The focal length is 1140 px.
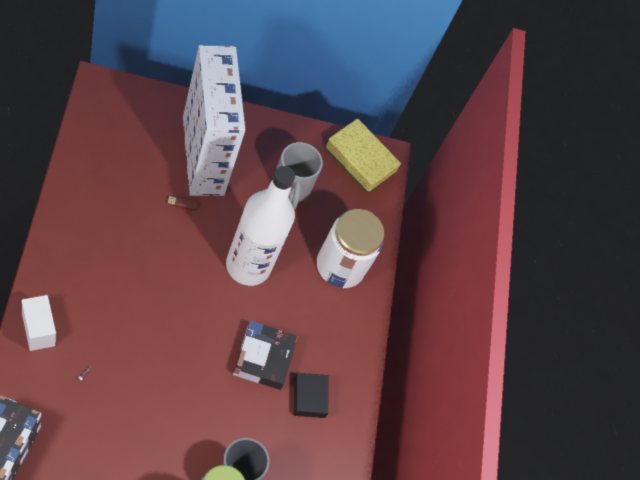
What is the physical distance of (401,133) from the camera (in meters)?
3.22

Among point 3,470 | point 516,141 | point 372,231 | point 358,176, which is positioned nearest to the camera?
point 3,470

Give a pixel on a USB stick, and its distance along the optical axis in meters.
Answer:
(183,203), 1.890 meters

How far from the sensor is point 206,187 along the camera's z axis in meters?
1.89

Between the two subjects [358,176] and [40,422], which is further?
[358,176]

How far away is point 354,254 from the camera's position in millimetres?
1790

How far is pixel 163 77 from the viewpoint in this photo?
7.497ft

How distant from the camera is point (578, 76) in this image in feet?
11.38

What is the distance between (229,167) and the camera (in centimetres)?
184.0

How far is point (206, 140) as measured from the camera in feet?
5.76

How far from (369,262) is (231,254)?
0.728ft

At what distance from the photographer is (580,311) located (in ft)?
10.15

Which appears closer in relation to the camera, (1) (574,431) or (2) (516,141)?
(2) (516,141)

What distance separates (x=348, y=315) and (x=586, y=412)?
1.30m

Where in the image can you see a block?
(38,322)

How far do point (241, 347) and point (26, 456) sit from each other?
36.6cm

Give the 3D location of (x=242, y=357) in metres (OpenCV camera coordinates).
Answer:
(-0.121, 0.183, 1.772)

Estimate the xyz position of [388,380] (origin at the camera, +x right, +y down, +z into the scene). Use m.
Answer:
(0.124, 0.254, 2.056)

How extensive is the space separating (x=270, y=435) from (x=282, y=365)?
0.11 meters
